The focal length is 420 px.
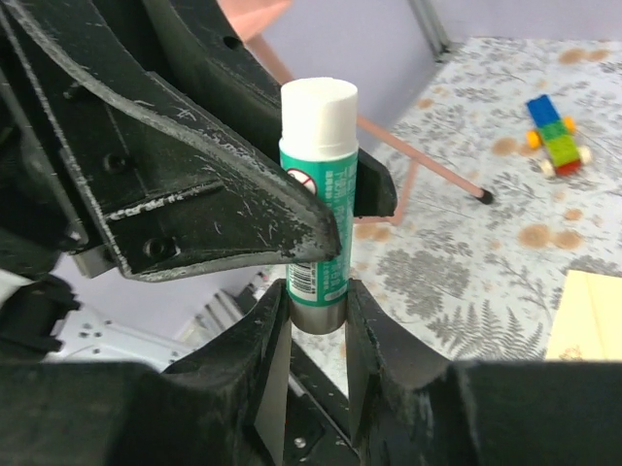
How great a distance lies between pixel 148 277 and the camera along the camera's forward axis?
0.140 m

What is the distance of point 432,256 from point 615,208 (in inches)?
9.53

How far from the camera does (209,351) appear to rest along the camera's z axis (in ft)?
0.277

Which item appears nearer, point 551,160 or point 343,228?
point 343,228

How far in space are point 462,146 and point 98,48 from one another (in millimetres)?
696

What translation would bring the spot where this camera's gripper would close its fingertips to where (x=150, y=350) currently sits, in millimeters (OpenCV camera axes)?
(-194, 121, 353)

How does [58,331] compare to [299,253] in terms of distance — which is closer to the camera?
[299,253]

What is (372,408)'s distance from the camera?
76 mm

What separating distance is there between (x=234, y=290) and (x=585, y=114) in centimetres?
70.5

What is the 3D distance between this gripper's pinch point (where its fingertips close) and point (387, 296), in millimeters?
517

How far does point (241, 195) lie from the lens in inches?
4.24

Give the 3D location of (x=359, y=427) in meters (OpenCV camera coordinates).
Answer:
(0.012, 0.048, 0.101)

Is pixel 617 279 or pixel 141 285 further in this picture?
pixel 141 285

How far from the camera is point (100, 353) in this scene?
1.535 ft

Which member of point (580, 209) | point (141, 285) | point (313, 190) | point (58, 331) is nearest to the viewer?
point (313, 190)

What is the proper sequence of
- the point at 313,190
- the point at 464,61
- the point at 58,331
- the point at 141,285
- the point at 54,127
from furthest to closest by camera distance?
the point at 464,61 → the point at 141,285 → the point at 58,331 → the point at 54,127 → the point at 313,190

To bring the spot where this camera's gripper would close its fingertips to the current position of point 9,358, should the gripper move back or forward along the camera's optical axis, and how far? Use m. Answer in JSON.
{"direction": "forward", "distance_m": 0.264}

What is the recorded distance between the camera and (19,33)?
0.120m

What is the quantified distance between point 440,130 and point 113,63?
0.739 metres

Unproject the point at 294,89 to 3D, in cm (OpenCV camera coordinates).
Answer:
(-0.4, -3.2, 9.4)

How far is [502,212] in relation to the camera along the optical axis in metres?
0.612

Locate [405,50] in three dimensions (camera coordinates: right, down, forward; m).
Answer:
(0.205, -0.393, 0.905)

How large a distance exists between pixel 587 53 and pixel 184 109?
0.796 meters

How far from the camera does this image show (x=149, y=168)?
133mm

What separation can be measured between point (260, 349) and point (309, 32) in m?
0.792

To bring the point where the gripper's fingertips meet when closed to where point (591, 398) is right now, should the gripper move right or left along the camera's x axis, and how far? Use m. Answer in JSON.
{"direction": "right", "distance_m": 0.019}

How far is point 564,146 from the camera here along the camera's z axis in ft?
1.835
